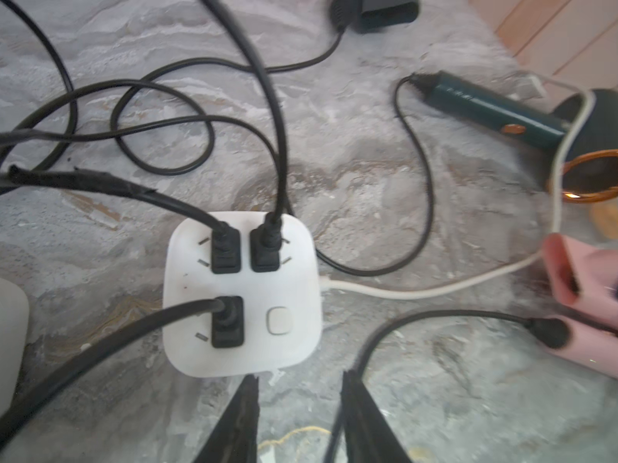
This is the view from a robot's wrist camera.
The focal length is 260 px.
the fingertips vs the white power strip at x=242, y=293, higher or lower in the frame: lower
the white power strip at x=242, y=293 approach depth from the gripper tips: 6.6 cm
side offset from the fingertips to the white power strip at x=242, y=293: left: 3.6 cm
